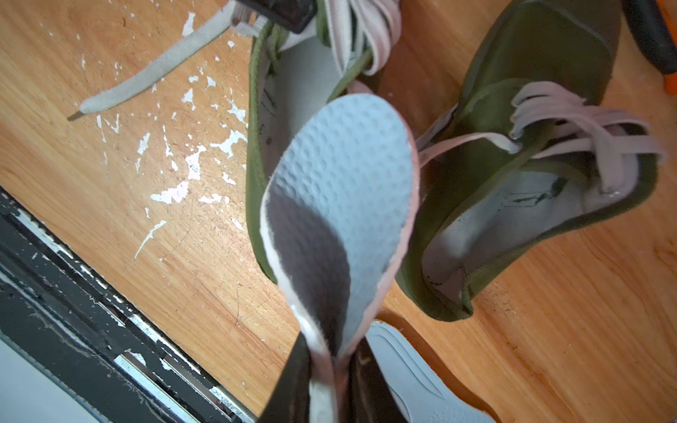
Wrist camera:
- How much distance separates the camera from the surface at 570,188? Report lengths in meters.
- Roughly 0.153 m from the viewpoint.
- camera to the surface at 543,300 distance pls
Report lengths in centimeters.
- About 24.2 cm.
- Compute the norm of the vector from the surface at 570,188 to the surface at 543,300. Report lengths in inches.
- The distance is about 5.8 in.
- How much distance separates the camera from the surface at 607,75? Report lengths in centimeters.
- Around 17.2 cm.
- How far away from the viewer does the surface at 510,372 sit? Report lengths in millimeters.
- Somewhere near 256 mm.
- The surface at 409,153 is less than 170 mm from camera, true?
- Yes.
